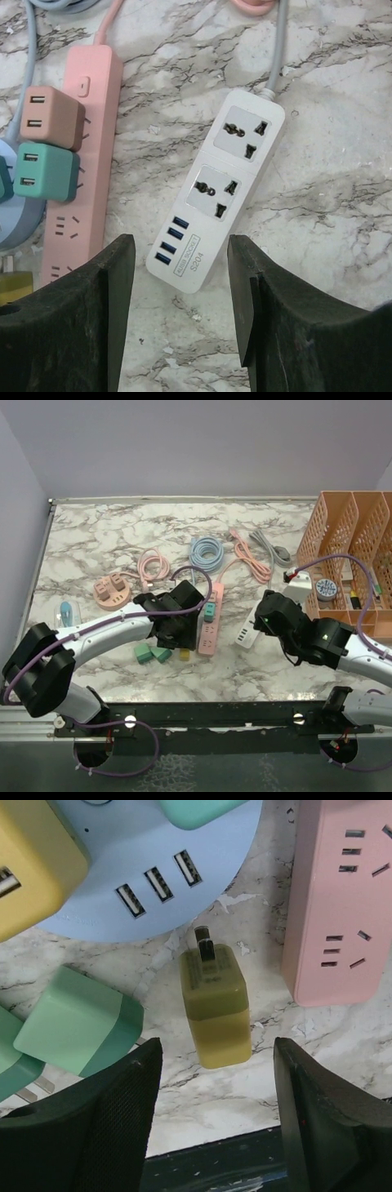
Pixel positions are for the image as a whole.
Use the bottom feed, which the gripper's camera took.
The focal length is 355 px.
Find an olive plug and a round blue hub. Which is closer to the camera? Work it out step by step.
Olive plug: at (215, 1009), depth: about 15.1 cm
Round blue hub: at (147, 865), depth: about 12.3 cm
Comparison: 12.3 < 15.1
Closer to the camera: round blue hub
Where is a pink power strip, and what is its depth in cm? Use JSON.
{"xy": [351, 890], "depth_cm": 14.3}
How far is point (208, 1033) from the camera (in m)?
0.156
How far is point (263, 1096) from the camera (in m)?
0.244
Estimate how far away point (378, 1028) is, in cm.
22.9
